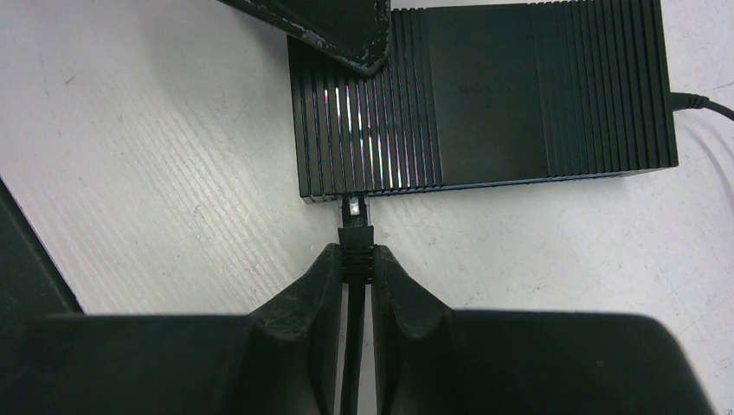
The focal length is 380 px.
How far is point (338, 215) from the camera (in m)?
0.153
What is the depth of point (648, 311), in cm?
16.2
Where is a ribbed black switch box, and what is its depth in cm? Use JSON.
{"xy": [516, 94], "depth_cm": 13.3}
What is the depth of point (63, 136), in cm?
15.0
